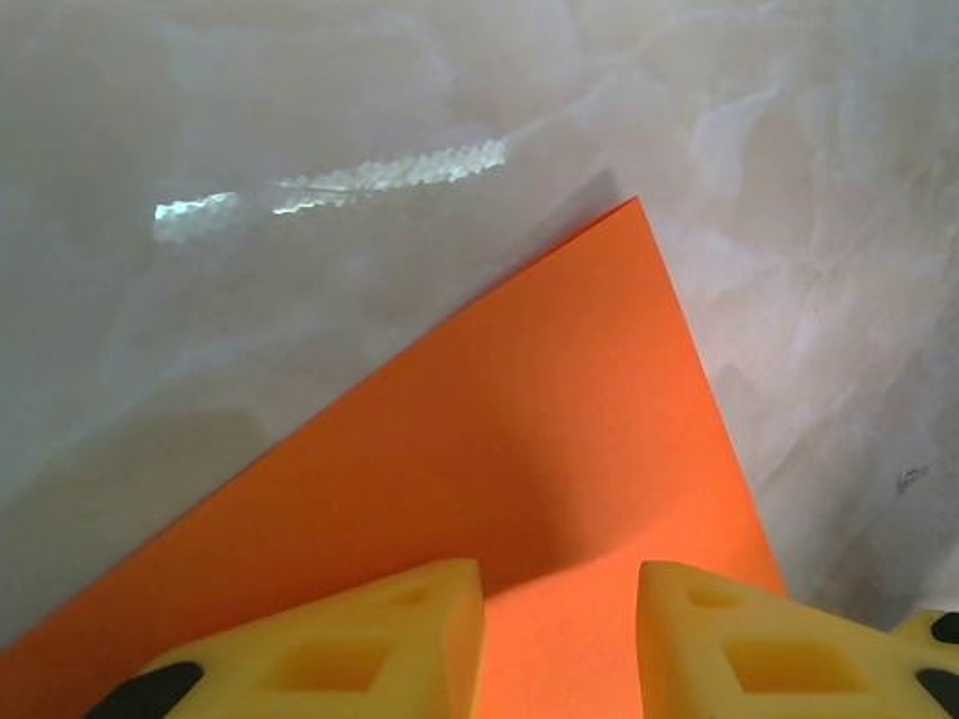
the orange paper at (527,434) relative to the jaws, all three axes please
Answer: 0.2 inches to the left, 0.7 inches up, 0.3 inches forward
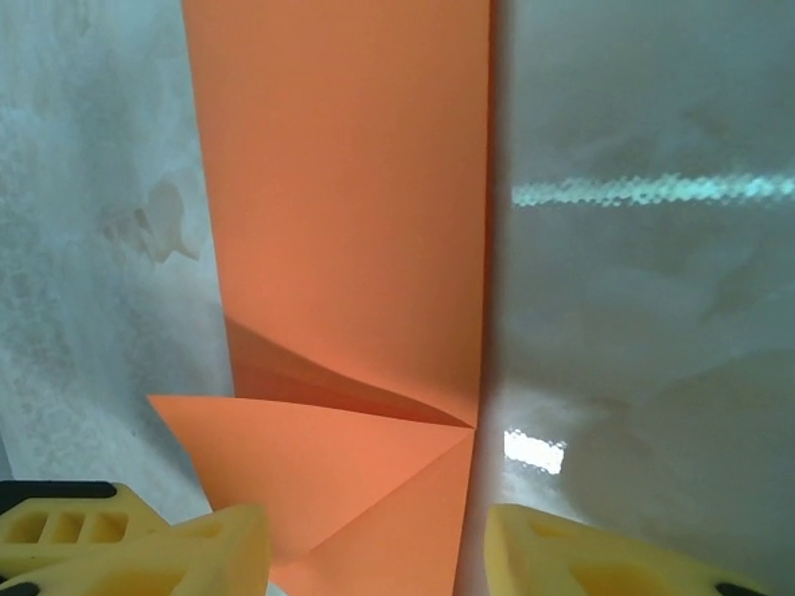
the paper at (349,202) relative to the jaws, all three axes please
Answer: 0.3 inches to the left, 1.8 inches up, 2.0 inches forward
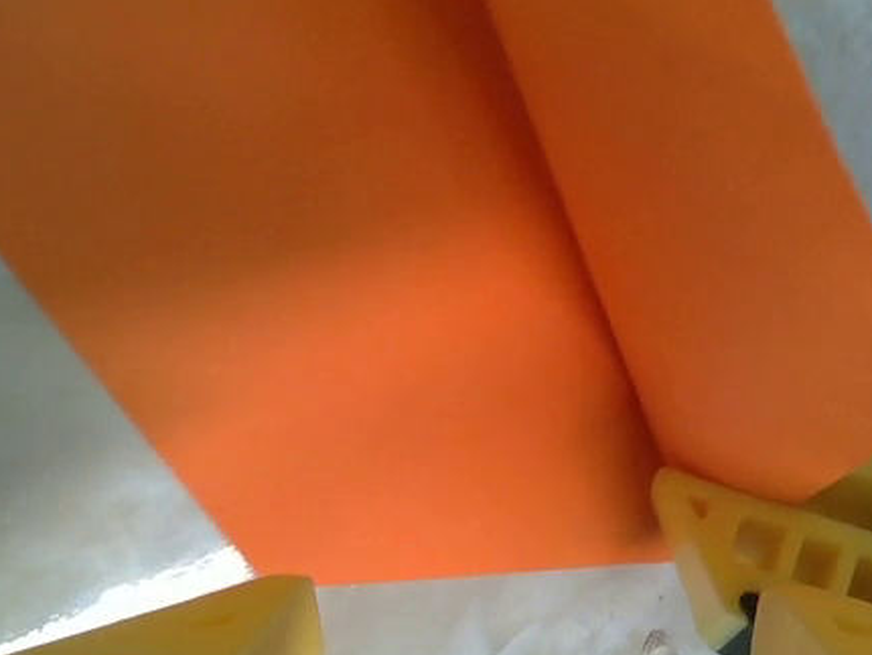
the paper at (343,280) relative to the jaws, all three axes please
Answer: 1.3 inches to the left, 0.8 inches up, 2.1 inches forward
